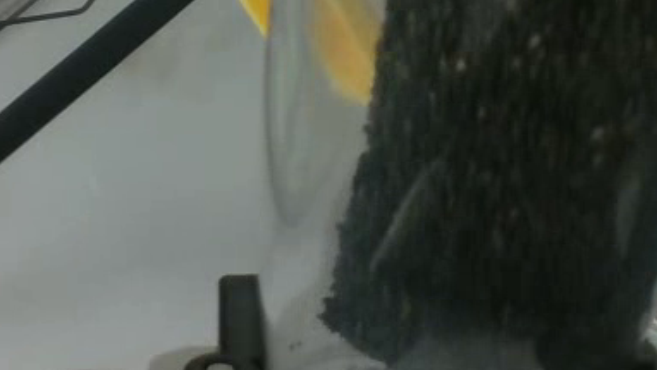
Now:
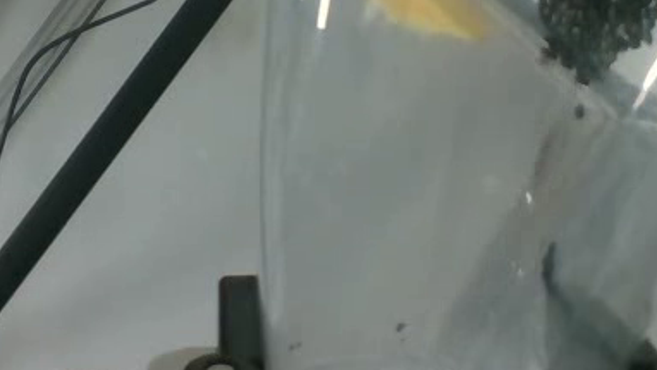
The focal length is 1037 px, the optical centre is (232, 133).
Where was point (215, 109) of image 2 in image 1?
[114, 139]
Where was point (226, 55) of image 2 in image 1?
[137, 89]
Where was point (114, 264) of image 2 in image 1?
out of view
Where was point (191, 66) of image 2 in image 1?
[100, 91]
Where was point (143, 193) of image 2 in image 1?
[21, 207]
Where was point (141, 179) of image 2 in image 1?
[23, 193]
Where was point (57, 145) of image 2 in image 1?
out of view
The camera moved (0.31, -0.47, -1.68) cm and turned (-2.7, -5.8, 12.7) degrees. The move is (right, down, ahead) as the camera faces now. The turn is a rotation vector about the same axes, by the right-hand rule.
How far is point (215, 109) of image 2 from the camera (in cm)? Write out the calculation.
In image 1: (114, 139)
Lens distortion: small
Corrected for the turn = (114, 139) rotated by (2.7, 5.8, -12.7) degrees = (217, 105)
Shift in y = 105 - 109 = -4 px, too small to triangulate
Depth ≈ 157.8 cm
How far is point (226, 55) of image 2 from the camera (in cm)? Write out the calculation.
In image 1: (137, 89)
Lens distortion: small
Corrected for the turn = (137, 89) rotated by (2.7, 5.8, -12.7) degrees = (229, 51)
Shift in y = 51 - 55 = -4 px, too small to triangulate
Depth ≈ 166.5 cm
